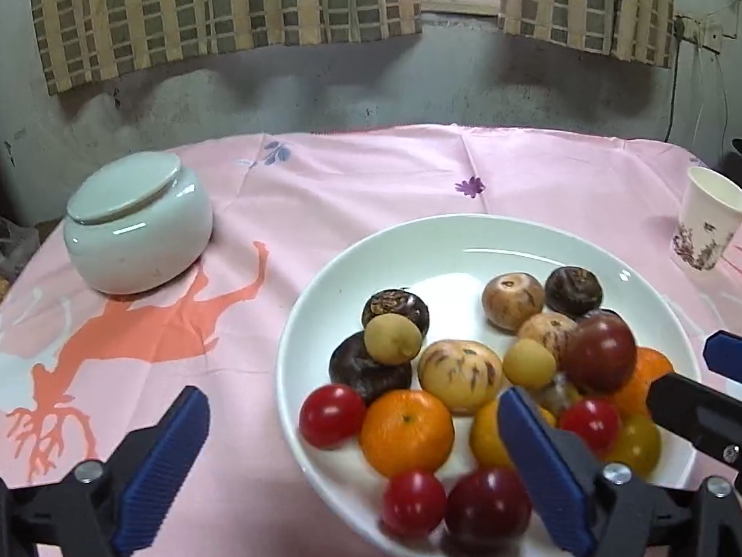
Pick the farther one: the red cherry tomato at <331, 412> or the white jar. the white jar
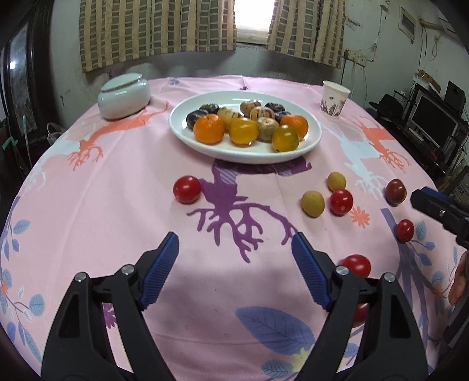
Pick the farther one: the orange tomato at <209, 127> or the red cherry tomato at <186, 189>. the orange tomato
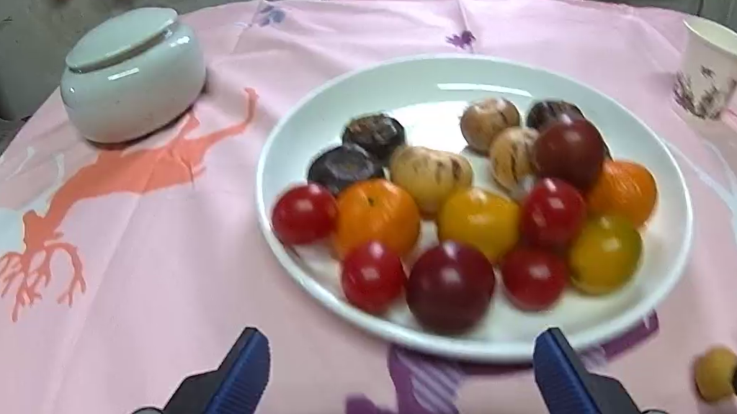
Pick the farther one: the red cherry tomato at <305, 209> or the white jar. the white jar
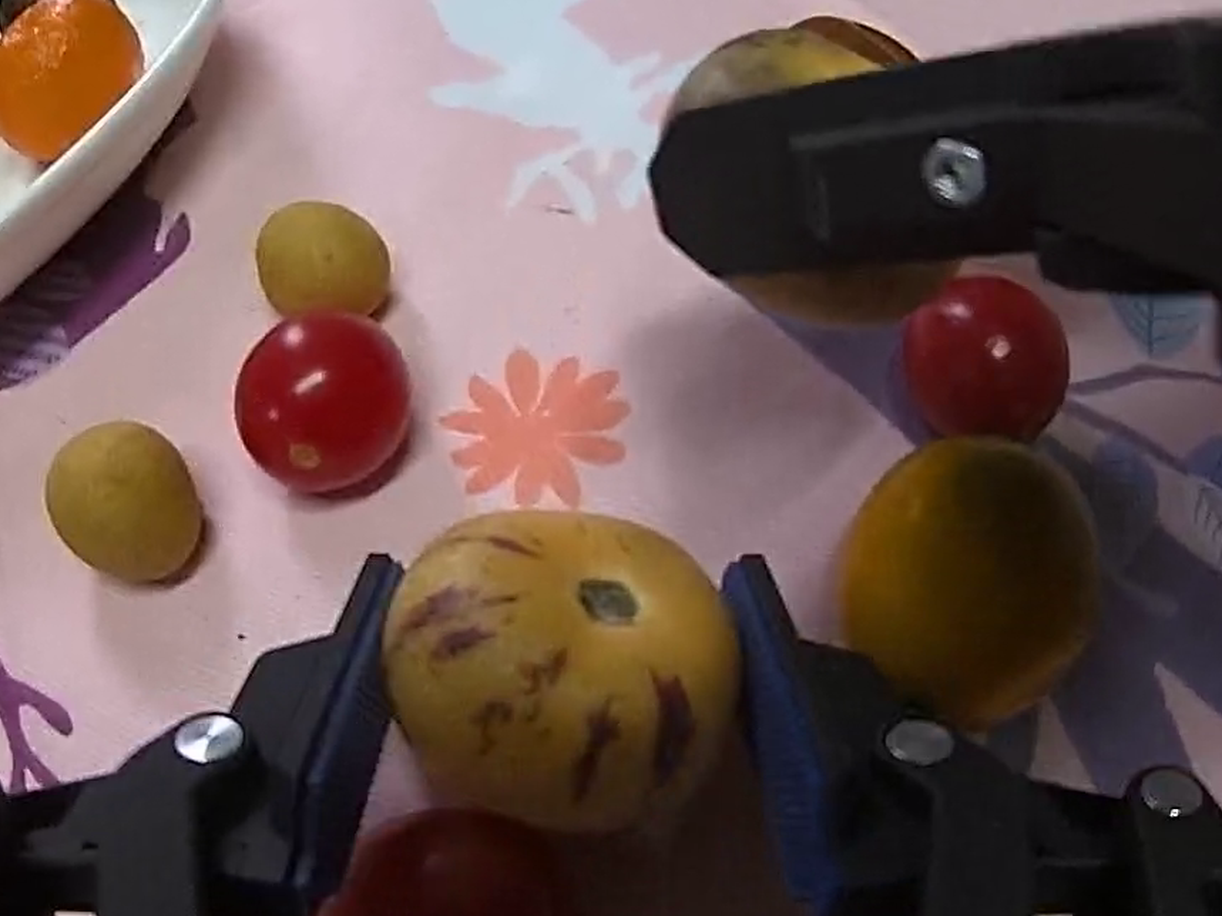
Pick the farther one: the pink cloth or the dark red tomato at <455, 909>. the pink cloth
